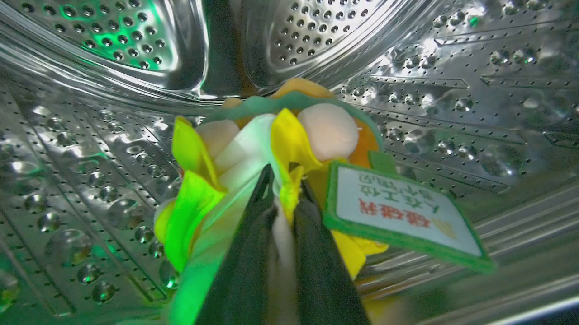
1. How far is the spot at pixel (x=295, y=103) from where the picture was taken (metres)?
0.146 m
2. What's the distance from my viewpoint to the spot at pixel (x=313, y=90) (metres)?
0.149 m
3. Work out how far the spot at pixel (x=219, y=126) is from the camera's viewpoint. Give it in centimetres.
12.5 cm
